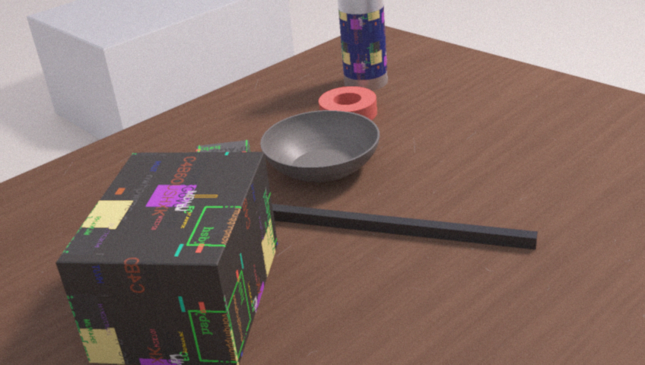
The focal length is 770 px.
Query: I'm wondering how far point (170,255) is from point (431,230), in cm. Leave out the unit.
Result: 24.1
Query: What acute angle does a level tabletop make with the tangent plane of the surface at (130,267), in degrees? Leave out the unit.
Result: 87
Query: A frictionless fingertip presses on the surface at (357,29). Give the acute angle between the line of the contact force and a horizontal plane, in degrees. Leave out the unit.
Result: 0
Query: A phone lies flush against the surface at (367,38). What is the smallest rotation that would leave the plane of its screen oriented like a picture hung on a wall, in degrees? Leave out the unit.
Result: 0
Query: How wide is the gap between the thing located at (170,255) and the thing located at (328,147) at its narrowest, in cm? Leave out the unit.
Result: 7.6
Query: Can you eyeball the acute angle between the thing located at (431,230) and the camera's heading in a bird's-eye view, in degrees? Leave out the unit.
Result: 69
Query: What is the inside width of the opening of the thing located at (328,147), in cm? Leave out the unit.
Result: 11.5
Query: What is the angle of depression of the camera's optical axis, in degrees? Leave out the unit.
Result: 31
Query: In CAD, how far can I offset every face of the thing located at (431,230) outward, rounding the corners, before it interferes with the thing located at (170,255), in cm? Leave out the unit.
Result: 3.4
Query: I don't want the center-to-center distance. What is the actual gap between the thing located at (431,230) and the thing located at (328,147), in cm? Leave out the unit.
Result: 3.6
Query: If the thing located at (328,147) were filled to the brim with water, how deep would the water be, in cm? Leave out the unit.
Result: 3.2
